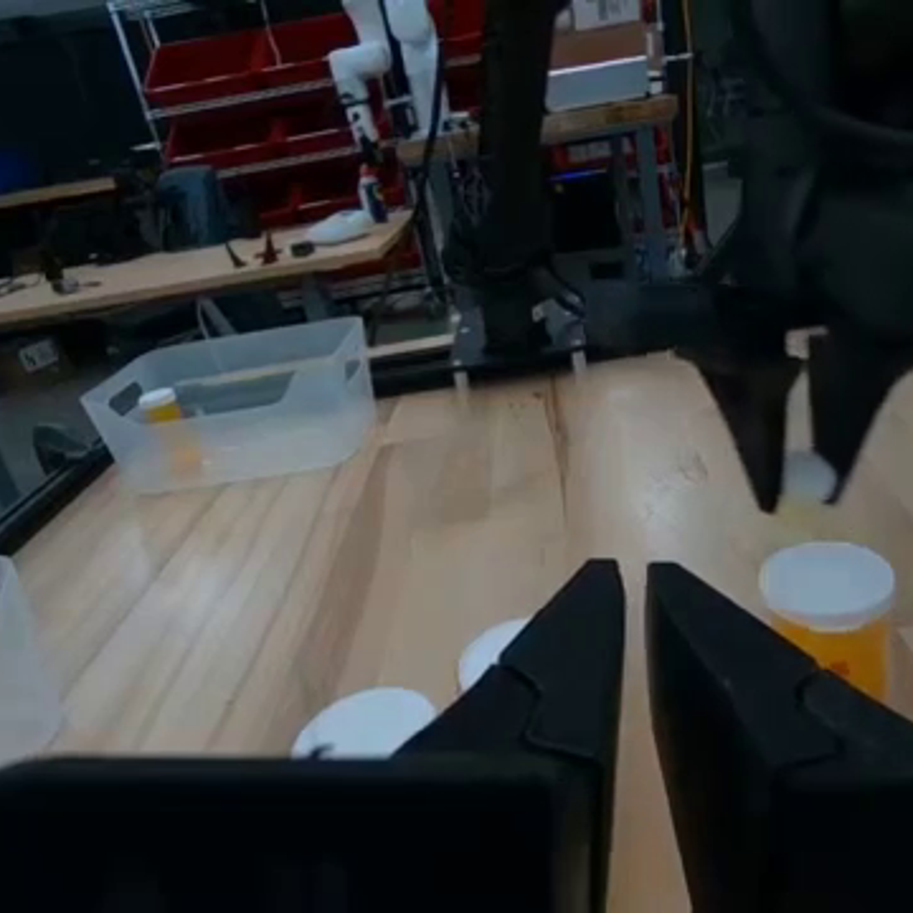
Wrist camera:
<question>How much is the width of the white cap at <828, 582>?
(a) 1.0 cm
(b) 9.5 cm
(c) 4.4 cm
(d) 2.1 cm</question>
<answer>(c)</answer>
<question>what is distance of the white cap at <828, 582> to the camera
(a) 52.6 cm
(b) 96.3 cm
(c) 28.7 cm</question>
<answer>(c)</answer>
